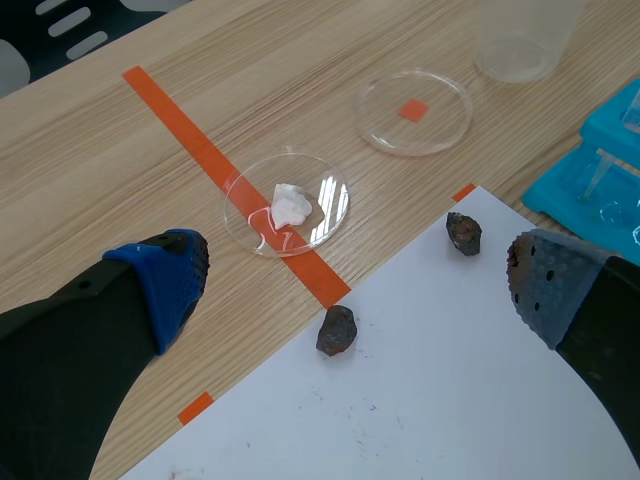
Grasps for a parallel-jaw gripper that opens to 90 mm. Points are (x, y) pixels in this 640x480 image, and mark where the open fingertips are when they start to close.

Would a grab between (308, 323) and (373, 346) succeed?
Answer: Yes

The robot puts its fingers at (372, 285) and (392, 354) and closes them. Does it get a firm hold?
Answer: No

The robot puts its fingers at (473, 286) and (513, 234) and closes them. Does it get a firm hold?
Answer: No

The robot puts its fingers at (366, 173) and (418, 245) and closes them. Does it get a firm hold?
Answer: No

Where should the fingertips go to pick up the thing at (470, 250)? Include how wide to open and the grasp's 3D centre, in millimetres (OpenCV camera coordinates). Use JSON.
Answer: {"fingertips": [[439, 265], [478, 215]], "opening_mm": 46, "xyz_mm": [86, -5, 248]}

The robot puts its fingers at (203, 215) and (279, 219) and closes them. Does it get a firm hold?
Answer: No

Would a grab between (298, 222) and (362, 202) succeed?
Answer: No

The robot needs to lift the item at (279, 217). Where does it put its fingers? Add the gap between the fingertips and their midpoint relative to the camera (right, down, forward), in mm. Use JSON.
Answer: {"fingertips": [[259, 212], [325, 207]], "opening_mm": 47, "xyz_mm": [-22, -26, 275]}

